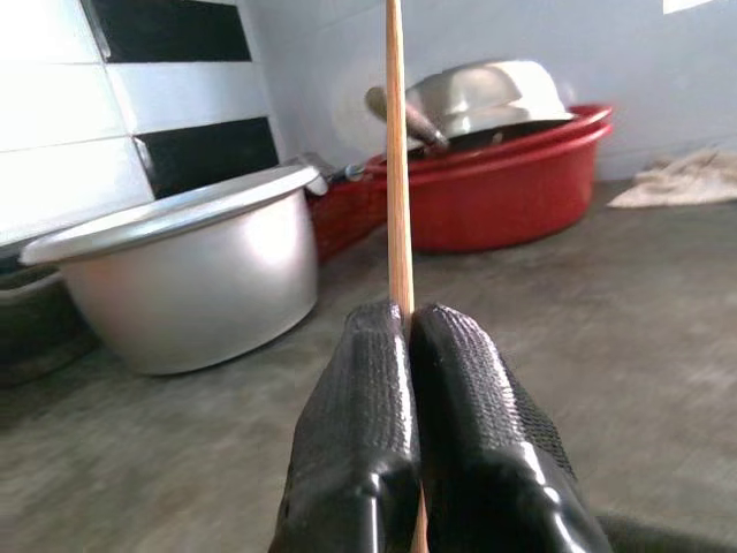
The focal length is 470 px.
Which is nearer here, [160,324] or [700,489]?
[700,489]

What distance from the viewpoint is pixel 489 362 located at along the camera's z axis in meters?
0.07

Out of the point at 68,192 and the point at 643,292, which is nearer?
the point at 643,292

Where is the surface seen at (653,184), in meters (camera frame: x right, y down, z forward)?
(0.324, -0.106, 0.536)

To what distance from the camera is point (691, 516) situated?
15.4cm

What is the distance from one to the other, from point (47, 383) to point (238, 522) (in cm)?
31.6

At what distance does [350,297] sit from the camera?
0.44 meters

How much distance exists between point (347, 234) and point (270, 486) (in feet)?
1.44

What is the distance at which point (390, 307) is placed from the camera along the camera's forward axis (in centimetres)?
8.9

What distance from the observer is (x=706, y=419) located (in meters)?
0.19

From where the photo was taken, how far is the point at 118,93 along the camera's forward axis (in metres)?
0.63

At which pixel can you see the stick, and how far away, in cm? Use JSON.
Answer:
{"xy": [396, 160], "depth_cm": 12.7}

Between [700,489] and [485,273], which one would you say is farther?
[485,273]

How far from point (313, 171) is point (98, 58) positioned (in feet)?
1.42

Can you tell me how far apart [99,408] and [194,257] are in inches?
5.44

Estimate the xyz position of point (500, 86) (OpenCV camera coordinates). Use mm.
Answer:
(126, -187, 459)

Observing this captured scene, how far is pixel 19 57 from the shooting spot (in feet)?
1.78

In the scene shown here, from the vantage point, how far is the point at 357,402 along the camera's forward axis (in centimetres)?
6.1
